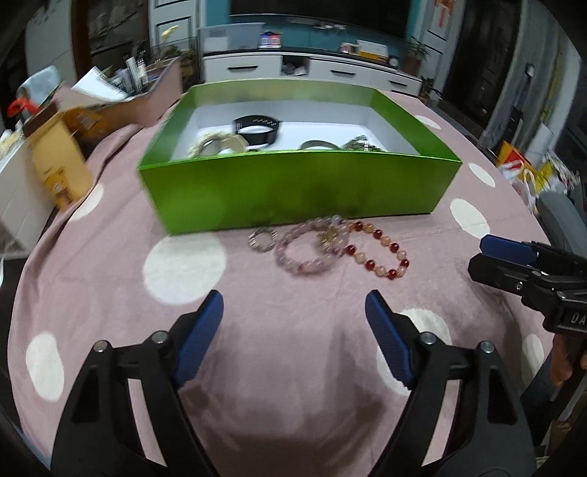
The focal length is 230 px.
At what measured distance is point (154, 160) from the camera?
0.483 ft

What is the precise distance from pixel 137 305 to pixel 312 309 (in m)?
0.134

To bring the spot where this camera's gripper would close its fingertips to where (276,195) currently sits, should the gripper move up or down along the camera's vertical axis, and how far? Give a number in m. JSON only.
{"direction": "up", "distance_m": 0.062}

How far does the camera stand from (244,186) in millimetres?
153

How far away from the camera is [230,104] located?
27.4cm

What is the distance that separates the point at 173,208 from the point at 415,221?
0.746 feet

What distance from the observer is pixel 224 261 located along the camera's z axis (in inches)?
6.61

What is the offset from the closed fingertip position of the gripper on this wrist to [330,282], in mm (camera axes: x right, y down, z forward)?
(27, 2, 34)

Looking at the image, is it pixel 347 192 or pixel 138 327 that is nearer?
pixel 138 327

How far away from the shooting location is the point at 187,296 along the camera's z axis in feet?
0.481

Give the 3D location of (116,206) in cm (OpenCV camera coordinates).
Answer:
(-19.5, -2.9, 19.2)

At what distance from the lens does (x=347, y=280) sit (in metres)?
0.166

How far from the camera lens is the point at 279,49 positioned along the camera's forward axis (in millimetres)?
1323

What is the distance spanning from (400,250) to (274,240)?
0.363 feet

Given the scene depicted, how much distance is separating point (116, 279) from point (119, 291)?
0.039ft

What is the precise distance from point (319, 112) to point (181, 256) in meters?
0.280

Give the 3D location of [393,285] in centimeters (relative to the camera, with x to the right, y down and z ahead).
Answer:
(8.0, 4.3, 16.6)

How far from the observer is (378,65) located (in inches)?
58.53

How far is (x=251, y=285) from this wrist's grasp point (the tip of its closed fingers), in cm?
4.1

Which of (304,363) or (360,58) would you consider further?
(360,58)

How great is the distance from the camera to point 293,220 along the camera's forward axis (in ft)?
0.629

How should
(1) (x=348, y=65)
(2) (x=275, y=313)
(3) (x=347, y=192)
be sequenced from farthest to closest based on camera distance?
(1) (x=348, y=65)
(3) (x=347, y=192)
(2) (x=275, y=313)

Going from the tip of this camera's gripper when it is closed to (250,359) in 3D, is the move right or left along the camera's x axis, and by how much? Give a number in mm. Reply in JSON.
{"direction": "left", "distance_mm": 27}

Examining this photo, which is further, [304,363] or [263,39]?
[263,39]

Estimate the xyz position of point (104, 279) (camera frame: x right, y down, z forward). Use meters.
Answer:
(-0.165, 0.040, 0.142)

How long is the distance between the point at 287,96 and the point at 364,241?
232mm

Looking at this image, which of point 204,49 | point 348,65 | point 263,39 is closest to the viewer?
point 204,49
